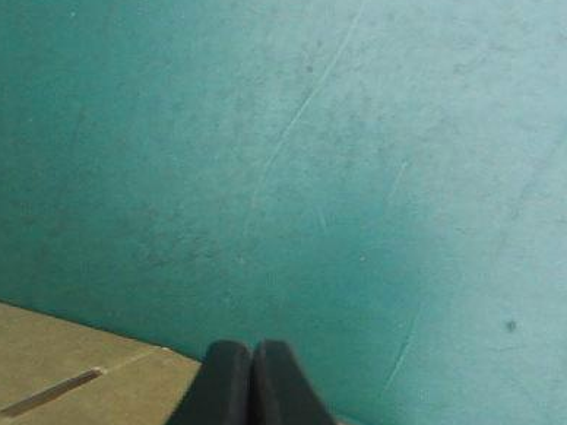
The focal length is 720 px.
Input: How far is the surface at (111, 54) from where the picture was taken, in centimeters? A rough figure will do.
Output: The surface at (111, 54) sits 27 centimeters from the camera.
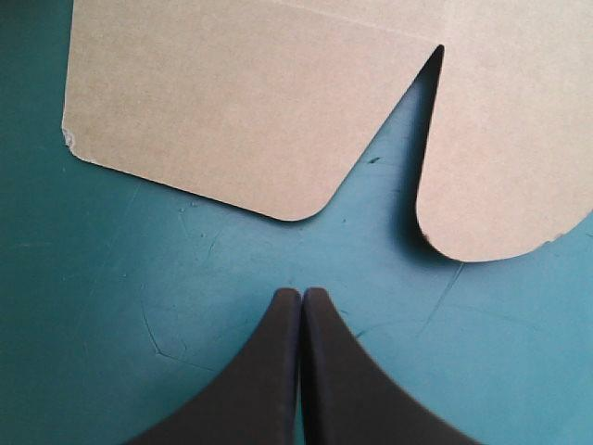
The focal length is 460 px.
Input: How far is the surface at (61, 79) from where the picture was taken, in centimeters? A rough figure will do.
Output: The surface at (61, 79) sits 21 centimeters from the camera.
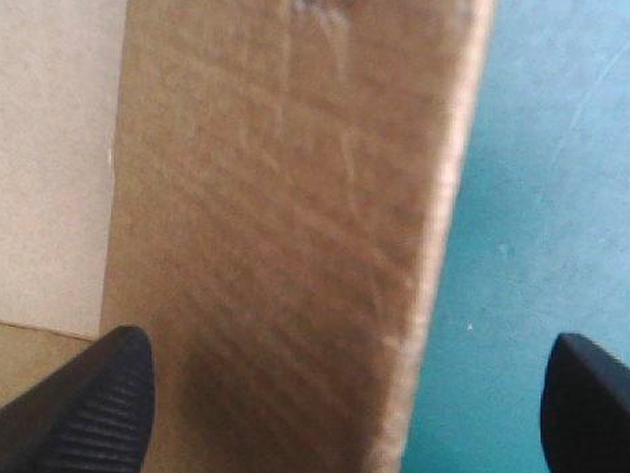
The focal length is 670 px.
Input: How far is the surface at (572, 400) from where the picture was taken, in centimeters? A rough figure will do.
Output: The surface at (572, 400) sits 11 centimeters from the camera.
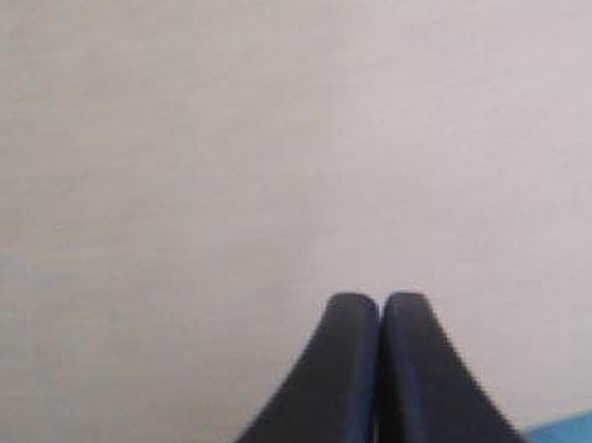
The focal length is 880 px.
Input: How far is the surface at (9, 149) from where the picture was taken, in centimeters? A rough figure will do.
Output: The surface at (9, 149) sits 22 centimeters from the camera.
